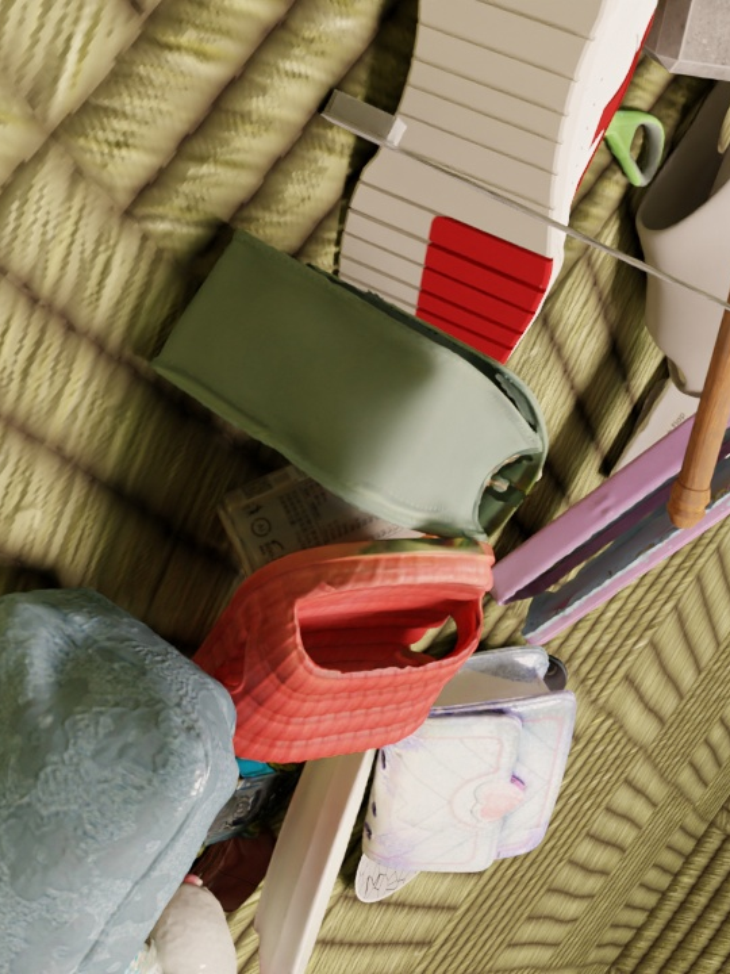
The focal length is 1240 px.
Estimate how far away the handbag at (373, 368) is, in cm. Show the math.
Endpoints: (187, 304), (524, 498)
True span ≈ 14.6 cm
Span in pixels = √((524 − 187)² + (498 − 304)²) = 389 px
Distance = focal length × true span / span in pixels = 1240 × 14.6 / 389 = 46.5 cm
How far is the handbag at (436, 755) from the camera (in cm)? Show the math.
Endpoints: (477, 652), (477, 870)
True span ≈ 14.7 cm
Span in pixels = 870 − 652 = 218 px
Distance = focal length × true span / span in pixels = 1240 × 14.7 / 218 = 83.6 cm
